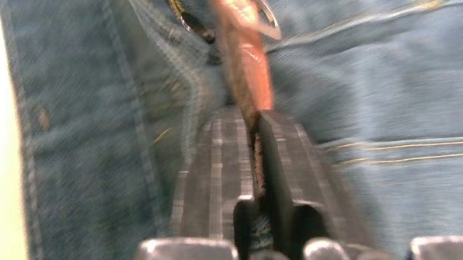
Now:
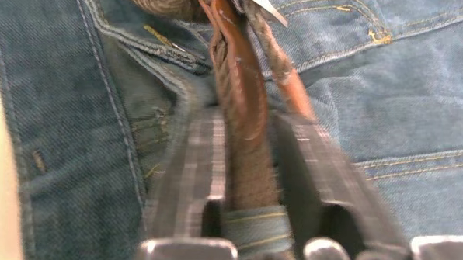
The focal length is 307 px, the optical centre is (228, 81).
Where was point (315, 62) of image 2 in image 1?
[347, 24]
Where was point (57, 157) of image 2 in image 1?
[61, 113]
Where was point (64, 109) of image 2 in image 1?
[71, 65]
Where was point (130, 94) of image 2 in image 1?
[141, 52]
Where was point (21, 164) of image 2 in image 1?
[24, 119]
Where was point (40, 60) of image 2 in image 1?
[46, 13]
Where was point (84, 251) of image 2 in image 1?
[86, 212]
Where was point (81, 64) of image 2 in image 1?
[89, 17]
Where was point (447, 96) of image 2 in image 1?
out of view
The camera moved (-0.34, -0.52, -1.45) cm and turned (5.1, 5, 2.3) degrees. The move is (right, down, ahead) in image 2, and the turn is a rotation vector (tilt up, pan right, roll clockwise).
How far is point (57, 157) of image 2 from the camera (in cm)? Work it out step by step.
In image 1: (61, 113)
Lens distortion: small
Without the rotation = (61, 113) rotated by (-5.1, -5, -2.3) degrees = (24, 151)
Parallax in x = 24 - 57 = -33 px
Pixels from centre = 24 - 228 = -204 px
Depth = (focal length * move right - pixels from centre * move ahead) / parallax = (307 * (-0.34) - (-204) * (-1.45)) / (-33) = (-104.38 - 295.8) / (-33) = -400.18 / (-33) = 12.1 cm
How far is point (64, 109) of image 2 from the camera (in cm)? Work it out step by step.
In image 1: (71, 65)
Lens distortion: small
Without the rotation = (71, 65) rotated by (-5.1, -5, -2.3) degrees = (35, 99)
Parallax in x = 35 - 64 = -29 px
Pixels from centre = 35 - 228 = -193 px
Depth = (focal length * move right - pixels from centre * move ahead) / parallax = (307 * (-0.34) - (-193) * (-1.45)) / (-29) = (-104.38 - 279.85) / (-29) = -384.23 / (-29) = 13.2 cm
